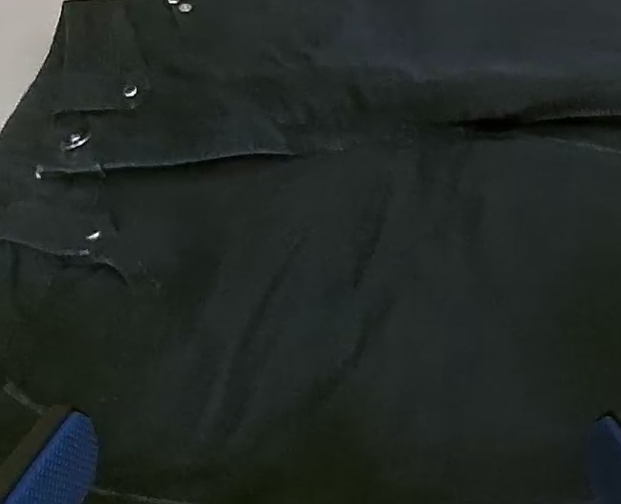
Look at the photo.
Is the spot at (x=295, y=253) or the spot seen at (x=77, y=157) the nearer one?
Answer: The spot at (x=295, y=253).
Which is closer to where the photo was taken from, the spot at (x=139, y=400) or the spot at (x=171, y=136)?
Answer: The spot at (x=139, y=400).
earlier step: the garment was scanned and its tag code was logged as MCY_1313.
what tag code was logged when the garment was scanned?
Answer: the tag code logged was MCY_1313.
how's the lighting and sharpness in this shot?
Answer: dim and a bit soft
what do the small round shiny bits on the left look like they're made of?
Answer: they look like they're made of silvery metal.
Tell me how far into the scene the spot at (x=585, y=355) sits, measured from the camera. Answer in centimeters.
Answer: 21.4 centimetres.
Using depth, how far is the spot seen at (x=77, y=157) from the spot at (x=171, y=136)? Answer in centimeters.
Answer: 5.1 centimetres.
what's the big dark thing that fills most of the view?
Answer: it looks like a dark piece of clothing laid out flat.
